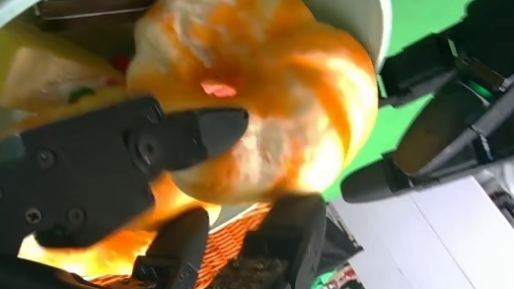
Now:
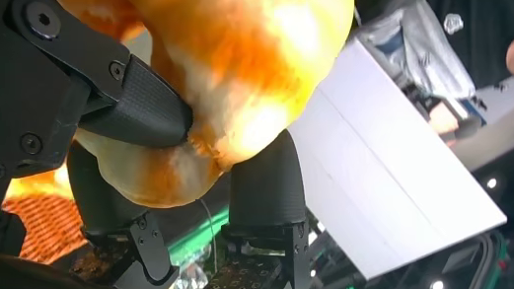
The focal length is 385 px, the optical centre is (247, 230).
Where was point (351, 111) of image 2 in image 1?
[432, 210]
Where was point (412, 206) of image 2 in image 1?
out of view
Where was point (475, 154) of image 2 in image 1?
out of view
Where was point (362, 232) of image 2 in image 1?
out of view
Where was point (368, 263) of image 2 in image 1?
out of view
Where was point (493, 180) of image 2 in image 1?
out of view
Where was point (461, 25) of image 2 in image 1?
out of view
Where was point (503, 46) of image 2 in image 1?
out of view
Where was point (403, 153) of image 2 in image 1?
[485, 261]
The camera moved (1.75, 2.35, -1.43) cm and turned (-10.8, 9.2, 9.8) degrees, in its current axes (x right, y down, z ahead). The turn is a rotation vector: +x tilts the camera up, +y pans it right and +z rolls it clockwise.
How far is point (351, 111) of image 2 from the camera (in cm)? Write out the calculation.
In image 1: (432, 210)
Lens distortion: small
Without the rotation = (432, 210) rotated by (10.8, -9.2, -9.8) degrees = (354, 114)
Shift in x = 354 - 351 = 3 px, too small to triangulate
Depth ≈ 238.0 cm
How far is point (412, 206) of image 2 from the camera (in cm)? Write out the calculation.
In image 1: out of view, so can't triangulate
Depth ≈ 246.2 cm
